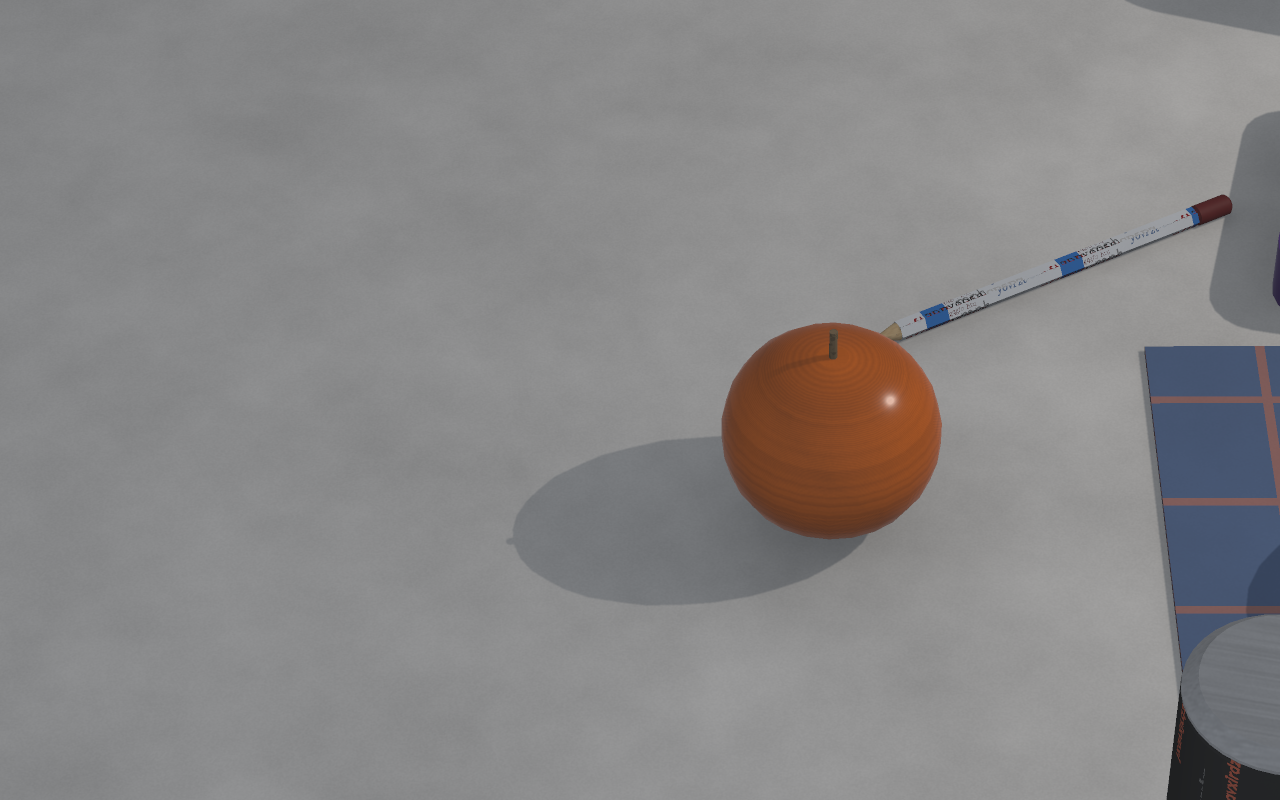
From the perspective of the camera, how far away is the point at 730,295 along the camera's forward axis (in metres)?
1.231

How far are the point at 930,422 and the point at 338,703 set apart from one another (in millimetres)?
196

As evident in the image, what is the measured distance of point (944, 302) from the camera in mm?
1216

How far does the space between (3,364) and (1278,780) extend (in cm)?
48.3

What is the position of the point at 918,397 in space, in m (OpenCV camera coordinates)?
(0.083, -0.001, 1.120)

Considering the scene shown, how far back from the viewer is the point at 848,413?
110.7cm

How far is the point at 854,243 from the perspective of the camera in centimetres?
124.8

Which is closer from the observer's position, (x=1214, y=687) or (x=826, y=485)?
(x=1214, y=687)

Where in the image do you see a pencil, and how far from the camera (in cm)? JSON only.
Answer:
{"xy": [1059, 268], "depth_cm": 122.8}

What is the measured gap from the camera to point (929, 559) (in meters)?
1.142

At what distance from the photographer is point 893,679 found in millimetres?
1106

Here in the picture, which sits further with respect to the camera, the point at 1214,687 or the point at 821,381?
the point at 821,381

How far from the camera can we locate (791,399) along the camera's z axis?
3.645 feet

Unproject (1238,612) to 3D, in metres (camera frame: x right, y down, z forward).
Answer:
(0.180, 0.064, 1.121)

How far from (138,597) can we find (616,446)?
0.519ft

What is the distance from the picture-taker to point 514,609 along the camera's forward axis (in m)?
1.130

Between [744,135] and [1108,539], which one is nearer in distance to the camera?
[1108,539]
